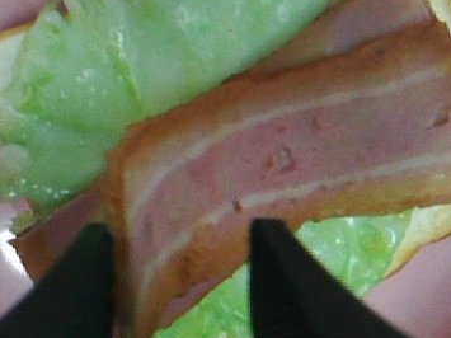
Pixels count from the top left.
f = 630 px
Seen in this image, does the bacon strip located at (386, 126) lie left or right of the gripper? Right.
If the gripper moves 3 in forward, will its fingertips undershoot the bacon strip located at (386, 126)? No.
